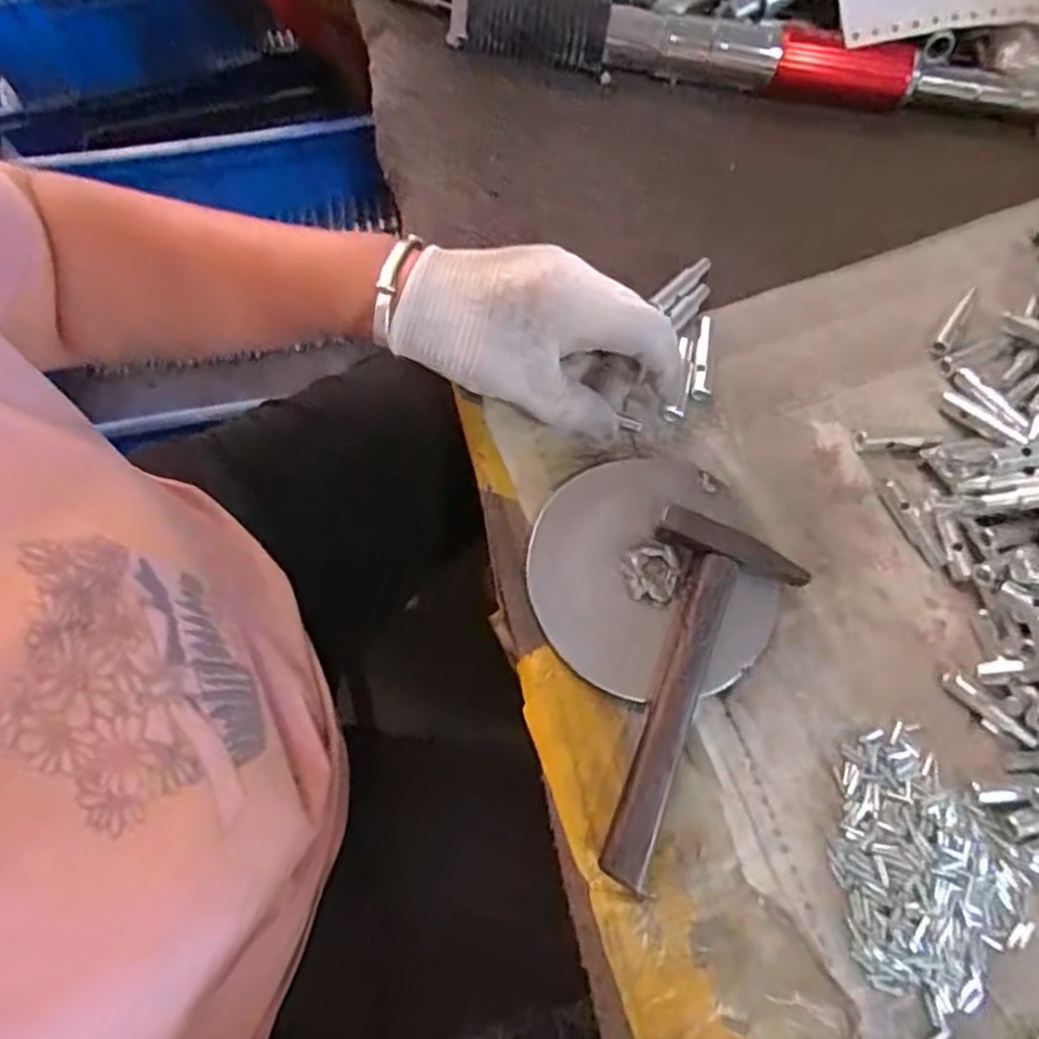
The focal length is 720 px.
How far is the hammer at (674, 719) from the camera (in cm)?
34.6
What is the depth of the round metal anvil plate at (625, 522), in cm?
37.2
